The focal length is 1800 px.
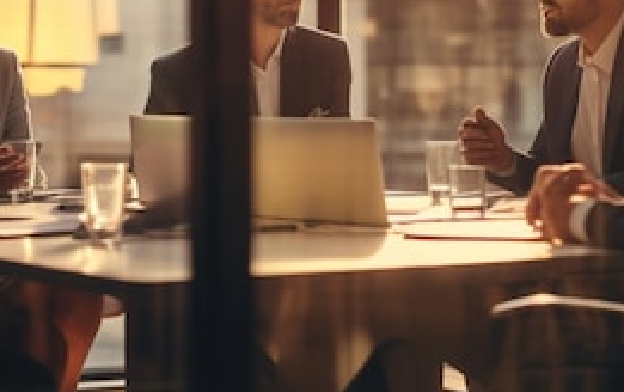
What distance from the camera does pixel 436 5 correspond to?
494cm

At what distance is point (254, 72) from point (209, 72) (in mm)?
61

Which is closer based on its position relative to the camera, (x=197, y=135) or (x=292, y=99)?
(x=197, y=135)

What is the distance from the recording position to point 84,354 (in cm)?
279

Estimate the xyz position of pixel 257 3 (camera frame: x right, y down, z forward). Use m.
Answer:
(-0.06, -0.22, 2.07)

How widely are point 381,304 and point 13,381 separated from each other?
0.84 metres

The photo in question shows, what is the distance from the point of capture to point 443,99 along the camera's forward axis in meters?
4.61

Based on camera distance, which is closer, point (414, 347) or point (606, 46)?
point (414, 347)

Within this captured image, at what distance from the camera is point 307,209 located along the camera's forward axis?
2631mm

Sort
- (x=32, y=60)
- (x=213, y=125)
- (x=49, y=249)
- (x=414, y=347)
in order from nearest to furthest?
(x=213, y=125), (x=414, y=347), (x=49, y=249), (x=32, y=60)

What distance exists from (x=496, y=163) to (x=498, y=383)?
0.92 meters

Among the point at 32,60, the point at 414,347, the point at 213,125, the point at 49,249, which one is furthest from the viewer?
the point at 32,60

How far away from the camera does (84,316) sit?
9.10 feet

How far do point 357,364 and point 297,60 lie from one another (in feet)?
5.50

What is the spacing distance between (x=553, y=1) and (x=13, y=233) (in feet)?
4.25

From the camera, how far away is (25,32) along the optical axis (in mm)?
4826

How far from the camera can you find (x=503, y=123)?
11.9ft

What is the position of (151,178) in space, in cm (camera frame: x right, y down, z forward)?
(-21, -2, 240)

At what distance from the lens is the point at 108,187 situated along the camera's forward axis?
3.15 m

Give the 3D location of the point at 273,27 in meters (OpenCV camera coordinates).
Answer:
(-0.05, -0.22, 2.32)

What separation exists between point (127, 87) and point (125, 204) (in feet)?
0.96

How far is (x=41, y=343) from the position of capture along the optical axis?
297 cm

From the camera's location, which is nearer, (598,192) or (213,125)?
(213,125)
